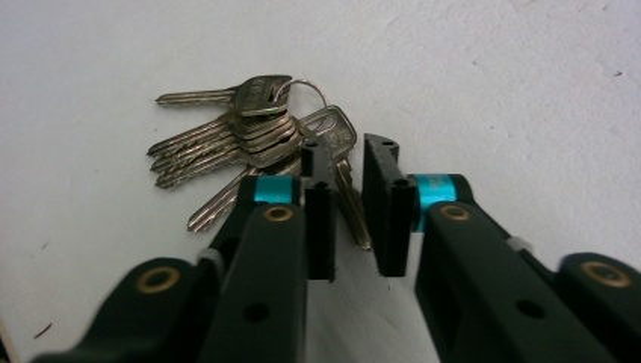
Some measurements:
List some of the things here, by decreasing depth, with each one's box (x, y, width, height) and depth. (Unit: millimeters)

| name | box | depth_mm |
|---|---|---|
| silver metal key | [187, 106, 170, 125] | 121 |
| silver metal key | [299, 106, 71, 144] | 121 |
| silver metal key | [156, 76, 136, 40] | 119 |
| silver metal key | [156, 132, 146, 57] | 115 |
| silver metal key | [187, 153, 114, 78] | 111 |

